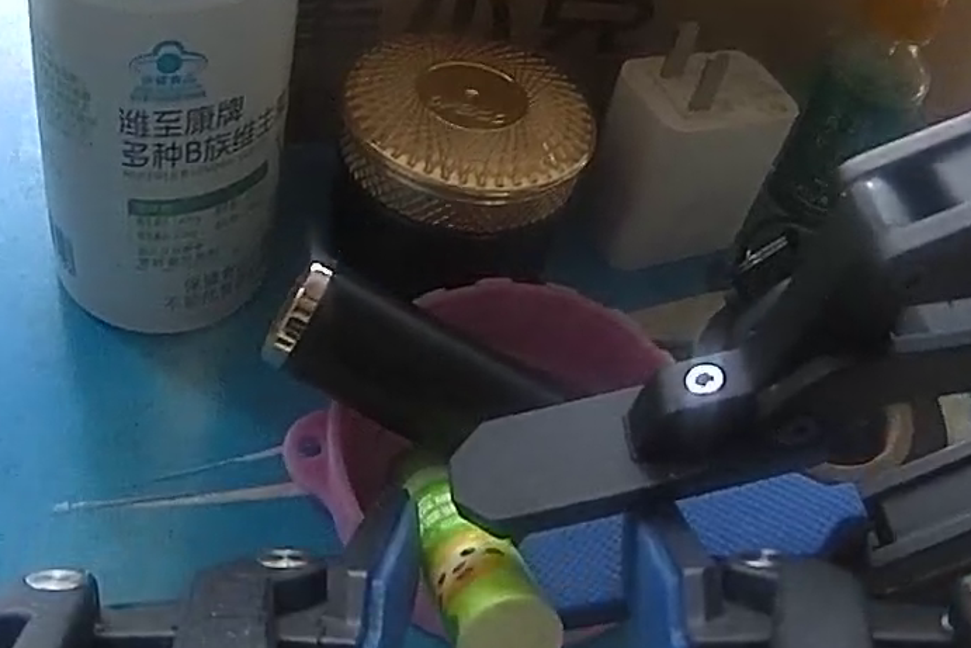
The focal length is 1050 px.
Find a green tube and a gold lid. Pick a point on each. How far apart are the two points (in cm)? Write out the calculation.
Green tube: pixel (500, 624), depth ≈ 14.4 cm
Gold lid: pixel (470, 137), depth ≈ 22.2 cm
Offset across the image ≈ 7.9 cm
Depth offset = 22.2 − 14.4 = 7.8 cm
Straight-line distance = √(offset across the image² + depth offset²) = √(7.9² + 7.8²) = 11.1 cm
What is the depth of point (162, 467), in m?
0.201
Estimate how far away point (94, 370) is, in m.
0.212
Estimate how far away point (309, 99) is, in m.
0.266
